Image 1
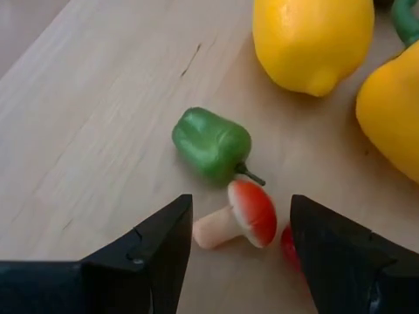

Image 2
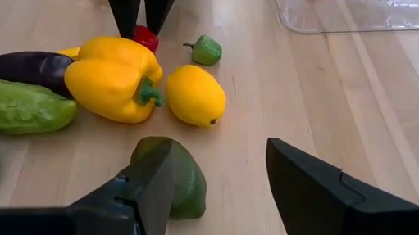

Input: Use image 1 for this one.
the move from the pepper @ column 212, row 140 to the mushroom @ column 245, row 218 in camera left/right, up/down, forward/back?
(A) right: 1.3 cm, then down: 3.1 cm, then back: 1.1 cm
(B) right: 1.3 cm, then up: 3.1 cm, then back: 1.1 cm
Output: A
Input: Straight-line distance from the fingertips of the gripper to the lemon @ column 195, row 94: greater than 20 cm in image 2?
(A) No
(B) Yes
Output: A
